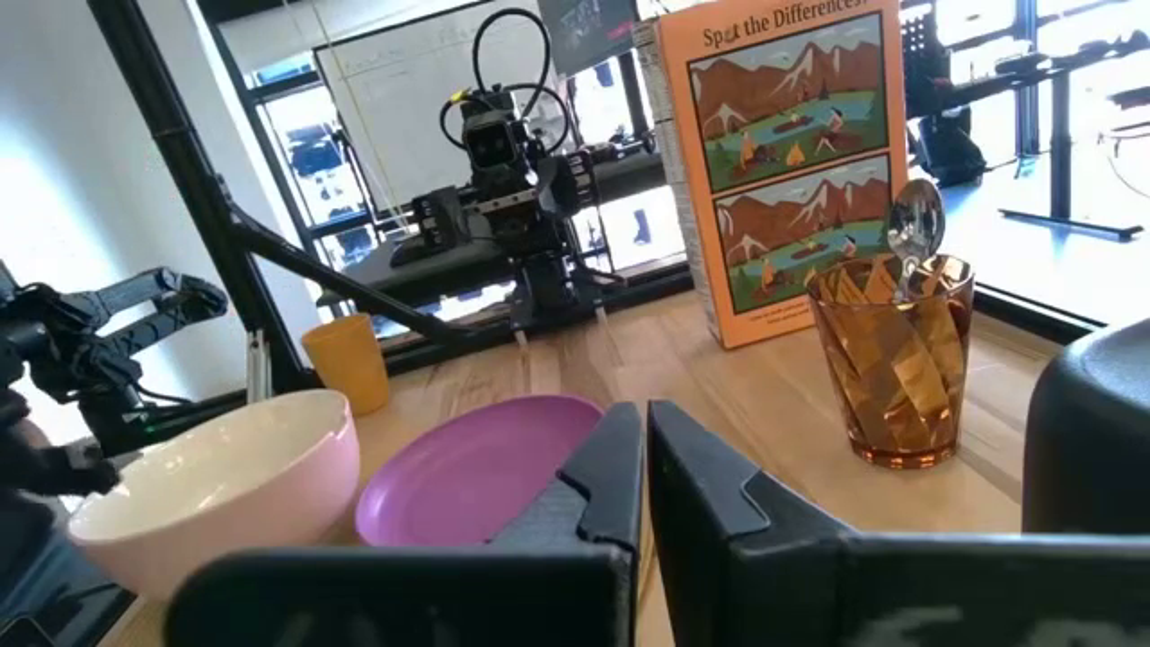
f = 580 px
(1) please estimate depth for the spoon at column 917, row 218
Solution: Estimated at 0.347 metres.
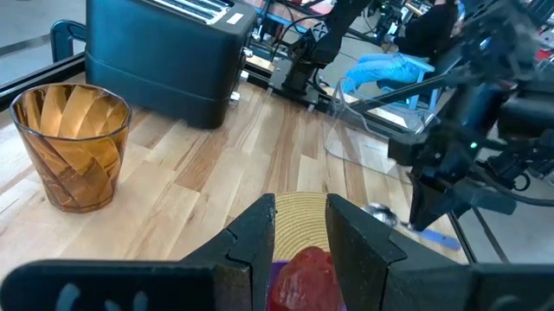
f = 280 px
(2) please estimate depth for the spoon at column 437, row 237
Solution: Estimated at 0.493 metres.
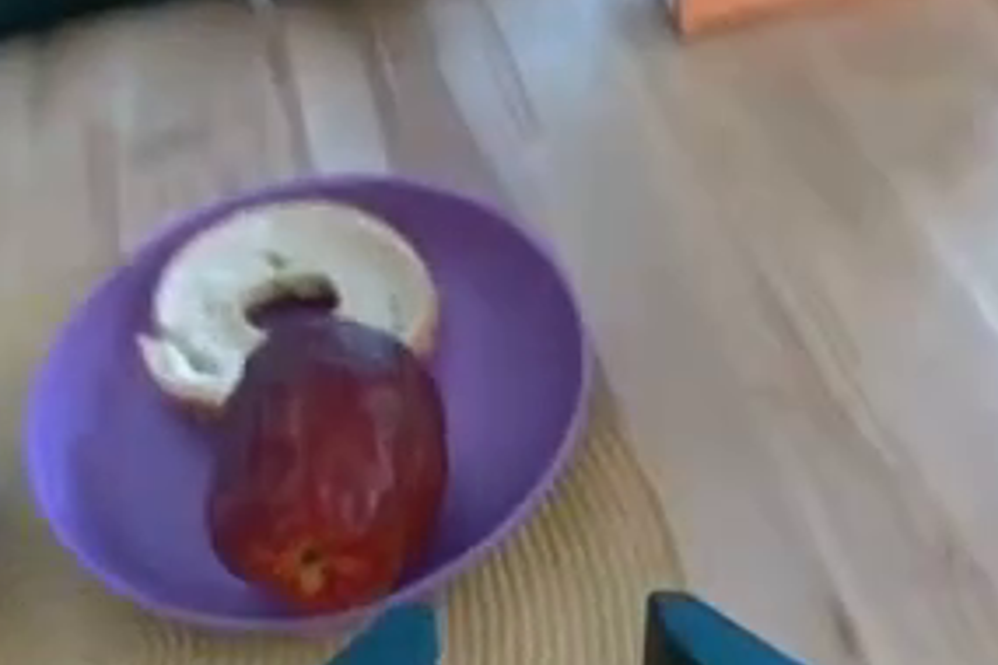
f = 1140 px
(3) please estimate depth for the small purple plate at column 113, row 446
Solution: Estimated at 0.402 metres.
